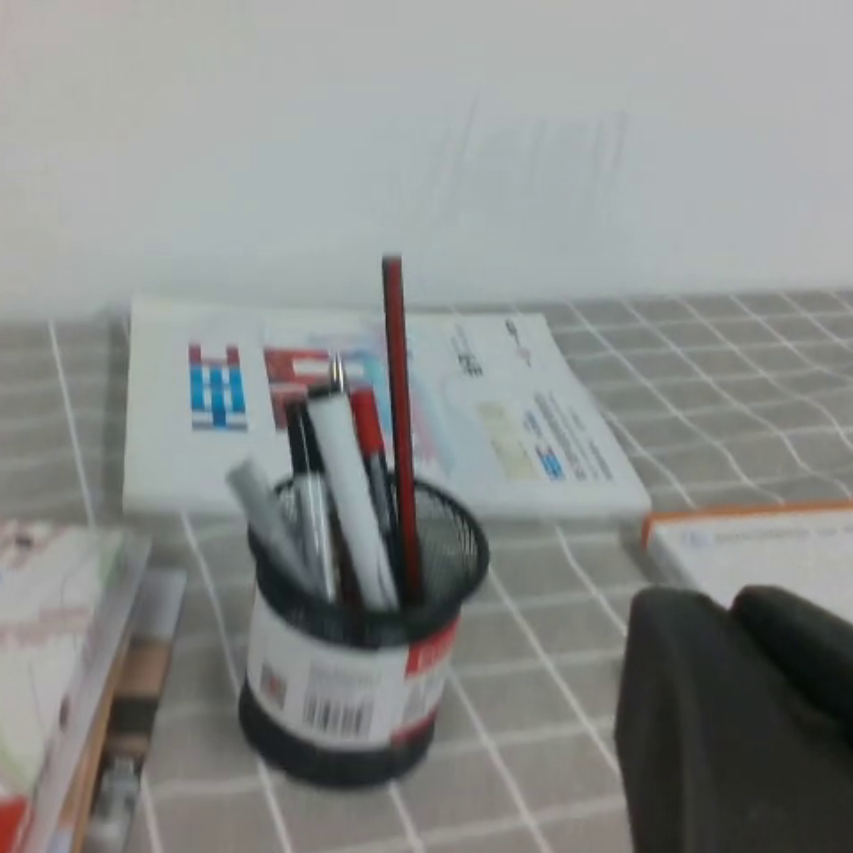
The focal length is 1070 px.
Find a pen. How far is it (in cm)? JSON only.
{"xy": [327, 407], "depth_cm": 39.2}
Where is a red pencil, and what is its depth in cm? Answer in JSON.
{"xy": [414, 569], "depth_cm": 39.9}
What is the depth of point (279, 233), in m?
0.718
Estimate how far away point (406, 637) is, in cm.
37.4
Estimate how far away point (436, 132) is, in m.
0.701
